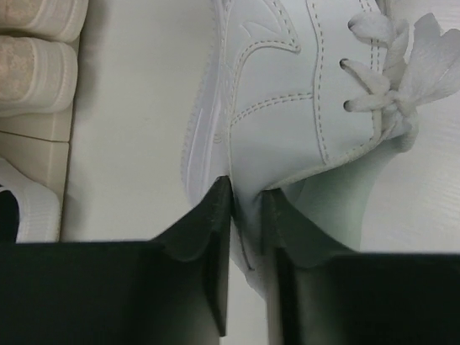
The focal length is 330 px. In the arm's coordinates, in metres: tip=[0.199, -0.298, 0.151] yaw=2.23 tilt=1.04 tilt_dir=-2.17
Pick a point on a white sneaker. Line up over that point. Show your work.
White sneaker: pixel (311, 92)
Spot straight below the gripper: (327, 180)
Gap right in the image ≈ 0.041 m (measured parallel to the ground, though from here the point appears left of the landing spot)
Gap up in the image ≈ 0.030 m
Image right, in the arm's axes = (cos(yaw), sin(yaw)) = (cos(2.23), sin(2.23)) = (-0.612, 0.790)
Image up, in the arm's axes = (-sin(yaw), cos(yaw)) = (-0.790, -0.612)
Move = gap right * image right + gap up * image up = 0.041 * (-0.612, 0.790) + 0.030 * (-0.790, -0.612) = (-0.049, 0.014) m
Target = tip + move = (0.199, -0.298) + (-0.049, 0.014) = (0.150, -0.284) m
Length of the move = sqrt((-0.049)^2 + 0.014^2) = 0.051 m
Lined up already (within 0.02 m)? 0.051 >= 0.02, so no
